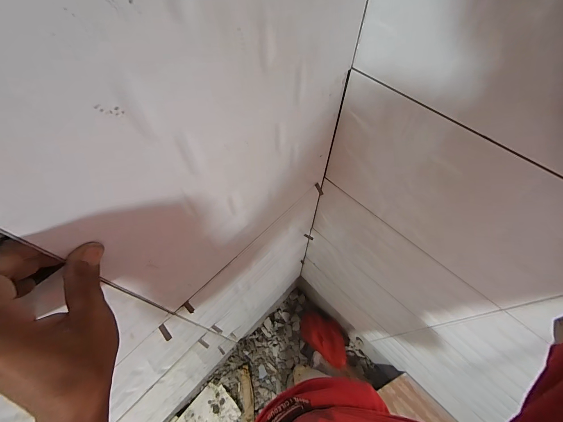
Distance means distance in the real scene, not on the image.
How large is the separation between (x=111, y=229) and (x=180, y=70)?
14.8 cm

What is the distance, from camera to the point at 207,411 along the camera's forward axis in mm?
1164

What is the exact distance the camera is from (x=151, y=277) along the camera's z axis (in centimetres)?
32.3

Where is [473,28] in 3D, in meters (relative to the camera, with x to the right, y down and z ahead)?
(0.187, -0.177, 0.251)

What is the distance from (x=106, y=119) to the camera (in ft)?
0.55

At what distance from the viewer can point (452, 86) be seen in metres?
0.29

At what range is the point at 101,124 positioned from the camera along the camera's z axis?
0.551 feet

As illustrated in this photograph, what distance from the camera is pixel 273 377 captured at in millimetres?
1292

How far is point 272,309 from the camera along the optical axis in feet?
4.81

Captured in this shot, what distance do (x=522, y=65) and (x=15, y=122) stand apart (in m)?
0.39

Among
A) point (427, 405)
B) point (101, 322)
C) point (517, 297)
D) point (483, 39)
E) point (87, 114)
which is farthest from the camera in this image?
point (427, 405)

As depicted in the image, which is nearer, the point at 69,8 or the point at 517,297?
the point at 69,8

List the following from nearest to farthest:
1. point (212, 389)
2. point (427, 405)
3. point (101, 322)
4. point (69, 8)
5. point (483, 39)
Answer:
point (69, 8), point (101, 322), point (483, 39), point (427, 405), point (212, 389)

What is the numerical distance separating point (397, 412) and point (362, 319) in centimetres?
42.4

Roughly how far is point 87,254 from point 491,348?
72.2cm

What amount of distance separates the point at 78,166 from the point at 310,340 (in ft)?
4.47

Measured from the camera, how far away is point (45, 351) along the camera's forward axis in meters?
0.17

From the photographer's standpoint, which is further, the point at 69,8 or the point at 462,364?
the point at 462,364

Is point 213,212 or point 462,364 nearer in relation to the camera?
point 213,212

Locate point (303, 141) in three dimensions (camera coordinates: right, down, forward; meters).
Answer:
(0.035, -0.108, 0.403)

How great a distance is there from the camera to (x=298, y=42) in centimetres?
25.9

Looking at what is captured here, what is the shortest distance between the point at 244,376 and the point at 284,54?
4.575 ft

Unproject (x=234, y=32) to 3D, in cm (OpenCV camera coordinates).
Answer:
(-3.6, -13.7, 19.7)
